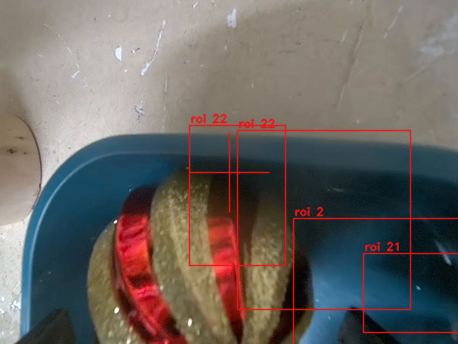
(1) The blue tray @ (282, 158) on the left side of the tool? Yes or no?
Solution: No.
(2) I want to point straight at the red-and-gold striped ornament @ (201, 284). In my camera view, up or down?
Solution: Up.
